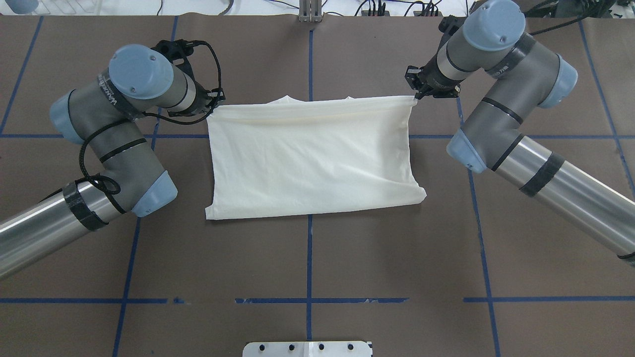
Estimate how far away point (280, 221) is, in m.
0.821
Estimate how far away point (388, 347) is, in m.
0.723
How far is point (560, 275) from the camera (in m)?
0.786
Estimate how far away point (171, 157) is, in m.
0.871
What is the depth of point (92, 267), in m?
0.773
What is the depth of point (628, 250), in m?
0.495
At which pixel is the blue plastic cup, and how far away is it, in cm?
(19, 7), 107.7 cm
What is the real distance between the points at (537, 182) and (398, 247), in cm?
34.2
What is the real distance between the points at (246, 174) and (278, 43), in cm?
41.9
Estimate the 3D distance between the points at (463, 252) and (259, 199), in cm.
48.7
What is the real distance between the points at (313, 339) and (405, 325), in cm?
19.7
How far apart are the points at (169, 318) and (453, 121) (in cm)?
83.1
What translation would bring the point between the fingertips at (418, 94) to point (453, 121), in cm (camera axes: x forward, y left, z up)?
8.1, -11.5, -5.0
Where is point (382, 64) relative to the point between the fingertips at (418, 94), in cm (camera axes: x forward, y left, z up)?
13.9, 6.1, 11.9
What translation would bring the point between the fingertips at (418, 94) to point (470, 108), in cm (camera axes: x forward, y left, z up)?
9.6, -16.8, -1.4
